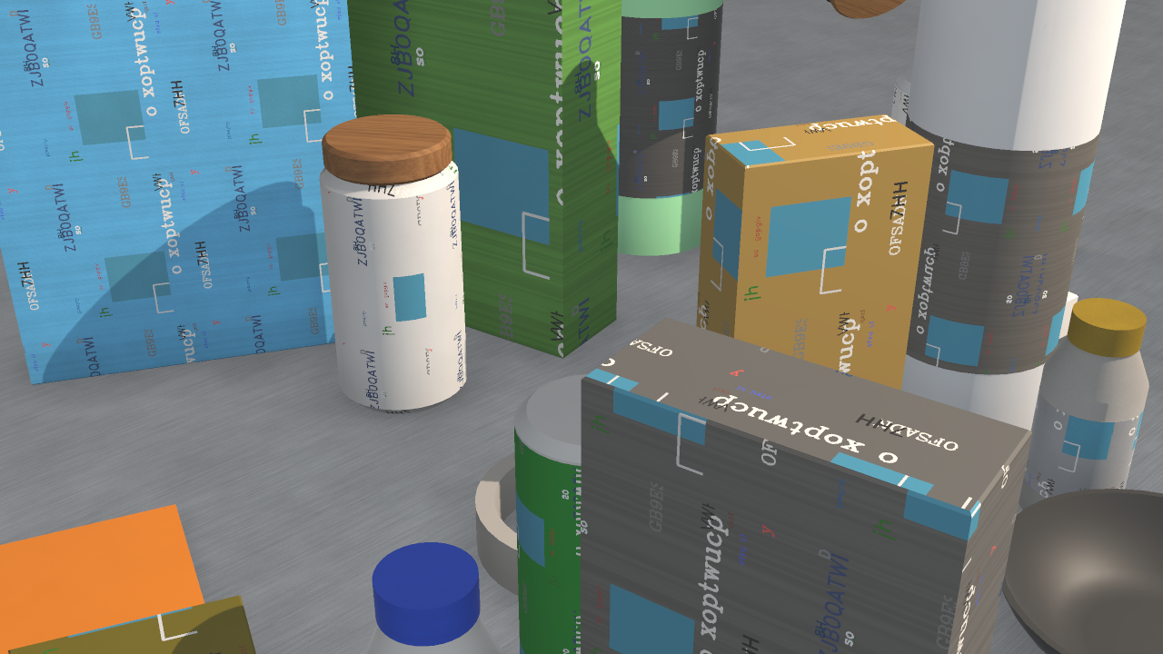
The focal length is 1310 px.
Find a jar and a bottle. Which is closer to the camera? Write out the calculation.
Jar: at (394, 261), depth ~ 63.2 cm
Bottle: at (1088, 403), depth ~ 56.0 cm
Compare the depths: 56.0 < 63.2
Closer: bottle
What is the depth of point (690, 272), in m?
0.828
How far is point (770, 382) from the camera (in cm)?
32.4
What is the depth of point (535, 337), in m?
0.735
